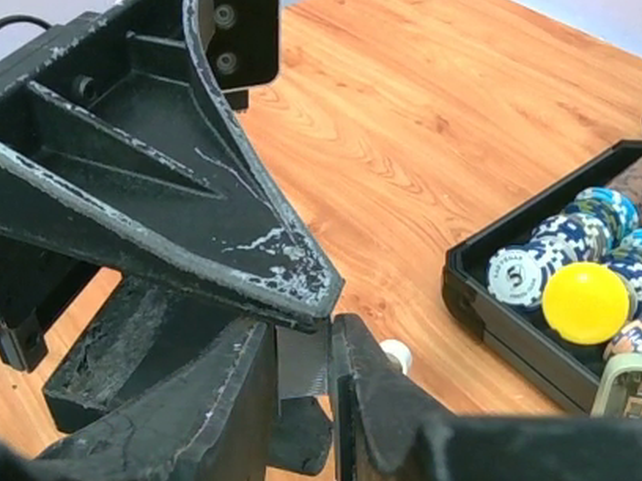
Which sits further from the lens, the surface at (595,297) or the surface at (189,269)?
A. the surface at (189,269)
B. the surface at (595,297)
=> B
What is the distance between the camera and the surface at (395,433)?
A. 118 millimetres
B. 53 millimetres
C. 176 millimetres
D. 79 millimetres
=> D
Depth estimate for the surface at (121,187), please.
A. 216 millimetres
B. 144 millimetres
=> B
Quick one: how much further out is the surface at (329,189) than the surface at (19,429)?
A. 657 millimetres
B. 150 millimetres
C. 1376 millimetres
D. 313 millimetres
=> B
